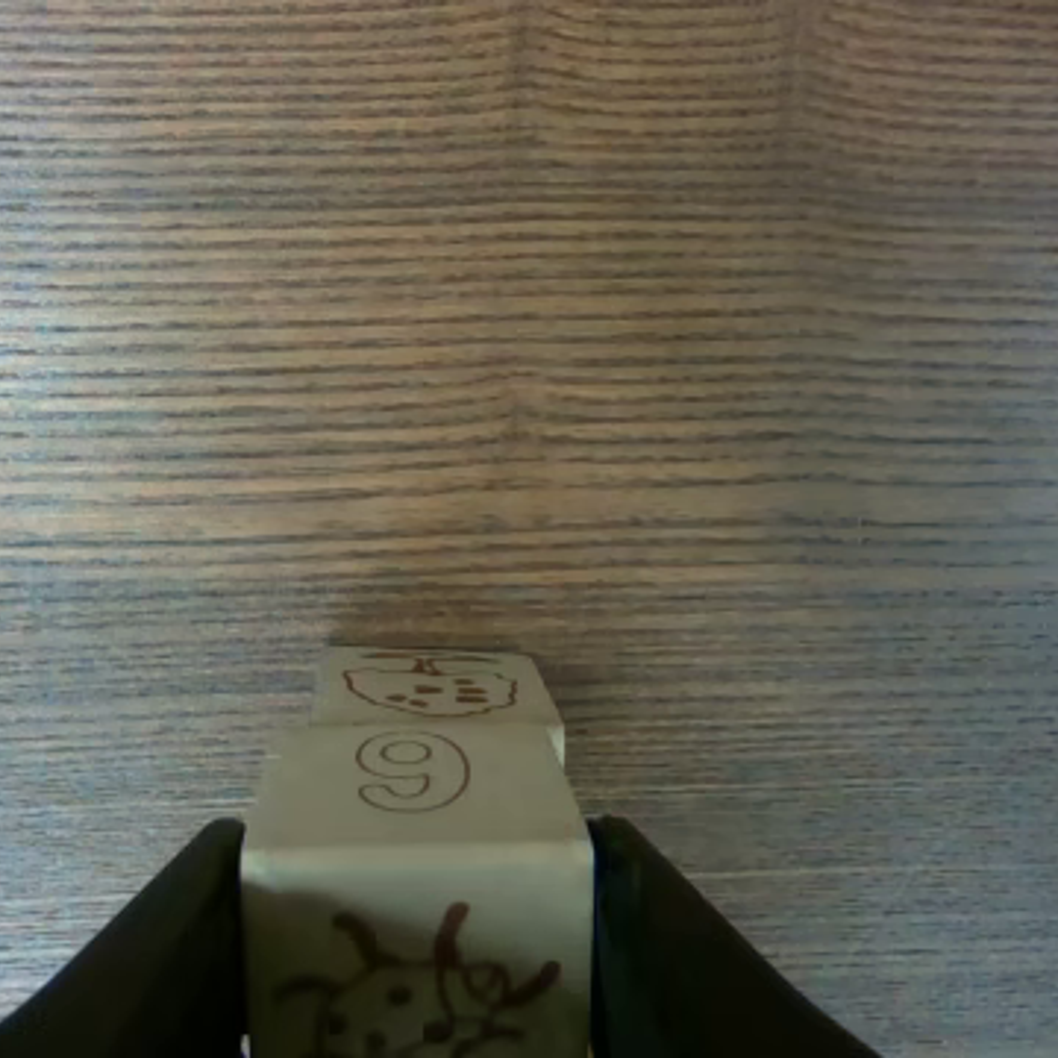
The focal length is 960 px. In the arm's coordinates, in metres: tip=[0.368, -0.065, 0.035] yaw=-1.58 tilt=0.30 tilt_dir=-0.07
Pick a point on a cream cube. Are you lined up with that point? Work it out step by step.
Cream cube: pixel (418, 880)
Spot straight below the gripper: (415, 869)
Gap right in the image ~ 0.000 m
Gap up in the image ~ 0.007 m
Image right, in the arm's axes = (cos(yaw), sin(yaw)) = (cos(-1.58), sin(-1.58)) = (-0.009, -1.000)
Image up, in the arm's axes = (-sin(yaw), cos(yaw)) = (1.000, -0.009)
Move = gap right * image right + gap up * image up = 0.000 * (-0.009, -1.000) + 0.007 * (1.000, -0.009) = (0.007, 0.000) m
Target = tip + move = (0.368, -0.065) + (0.007, 0.000) = (0.375, -0.065) m
Length of the move = sqrt(0.007**2 + 0.000**2) = 0.007 m
Lined up (within 0.02 m)? 0.007 < 0.02, so yes
